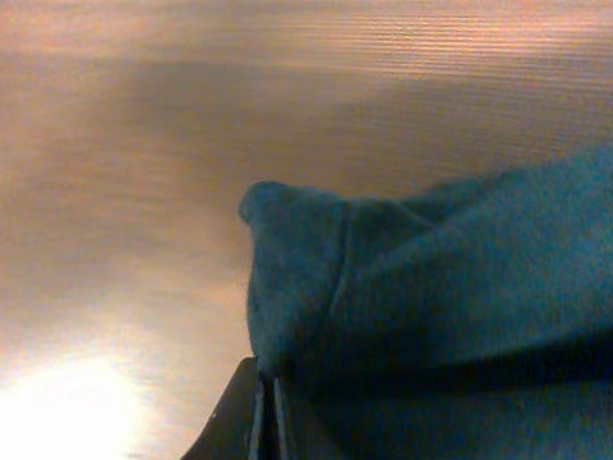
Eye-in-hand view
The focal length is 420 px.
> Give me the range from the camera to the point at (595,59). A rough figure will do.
7 in.
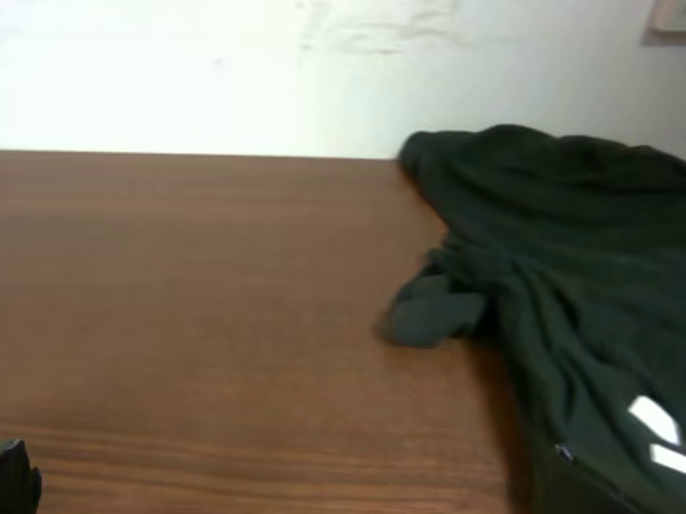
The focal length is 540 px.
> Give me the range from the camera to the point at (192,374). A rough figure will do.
12 in.
